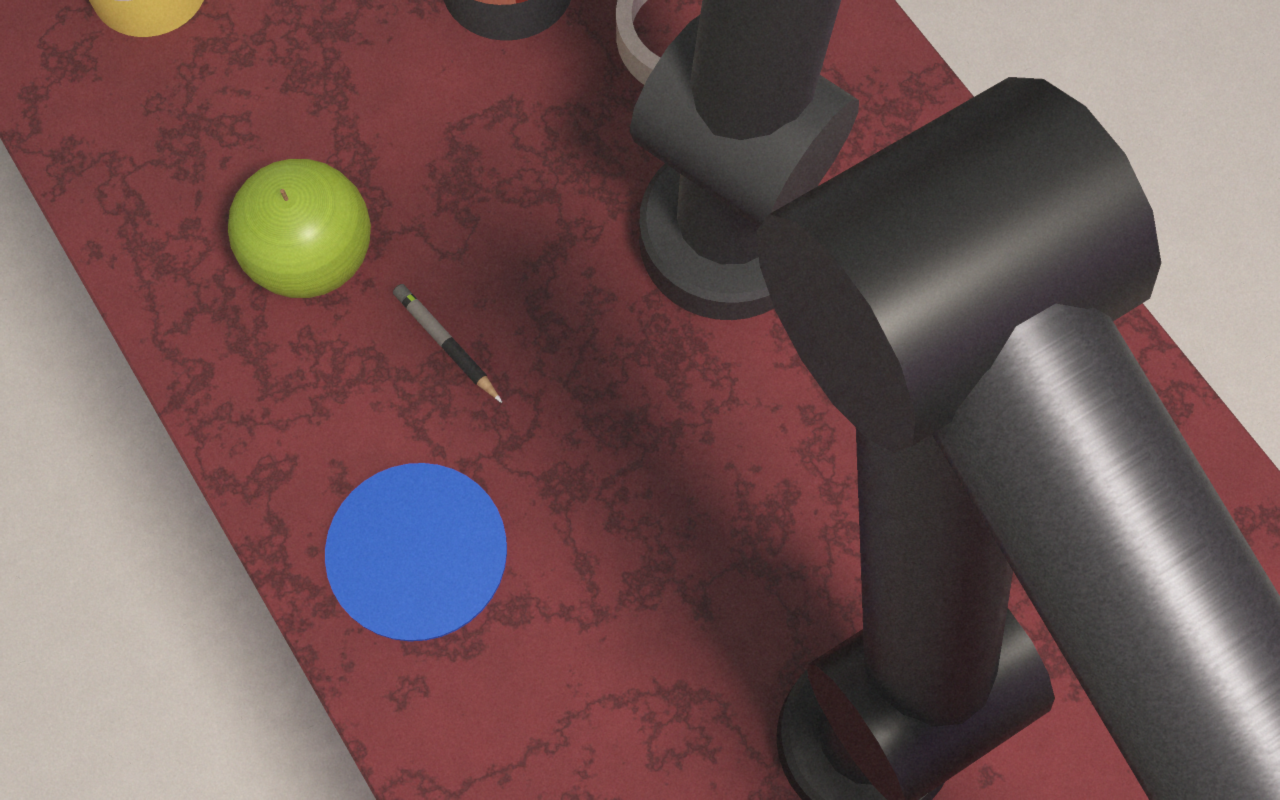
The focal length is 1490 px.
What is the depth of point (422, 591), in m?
0.840
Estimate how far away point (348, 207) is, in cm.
85.5
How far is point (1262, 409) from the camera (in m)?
1.566
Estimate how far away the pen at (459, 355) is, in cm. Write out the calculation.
Actual size ≈ 9.7 cm
Edge pixels: (396, 286), (501, 401)
Apparent size = sqrt((501 - 396)^2 + (401 - 286)^2) = 156 px
Distance from the camera = focal length * actual size / apparent size = 1490 * 9.7 / 156 = 92.6 cm
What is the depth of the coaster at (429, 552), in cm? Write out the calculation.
Actual size ≈ 10.3 cm
Edge pixels: (325, 552), (506, 552)
Apparent size = 506 - 325 = 181 px
Distance from the camera = focal length * actual size / apparent size = 1490 * 10.3 / 181 = 84.8 cm
